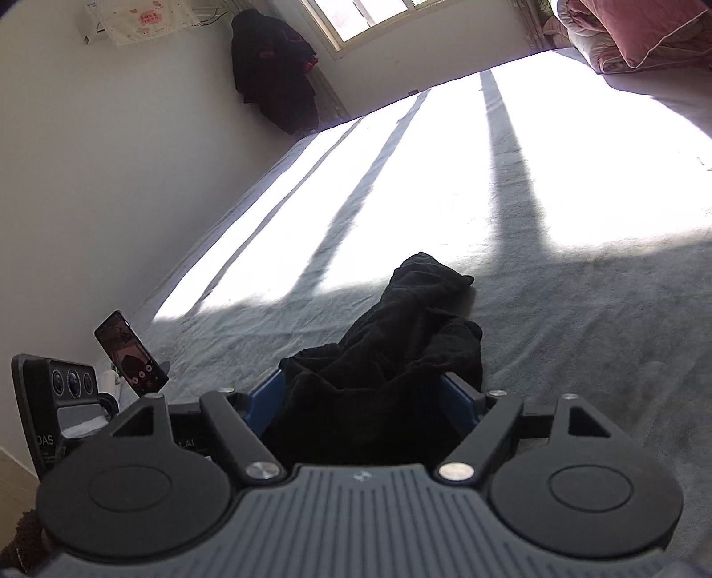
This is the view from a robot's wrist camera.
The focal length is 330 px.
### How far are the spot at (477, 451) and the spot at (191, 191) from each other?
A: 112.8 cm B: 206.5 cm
B

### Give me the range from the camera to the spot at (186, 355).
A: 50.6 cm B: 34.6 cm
A

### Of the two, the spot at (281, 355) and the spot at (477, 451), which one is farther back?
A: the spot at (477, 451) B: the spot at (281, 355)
B

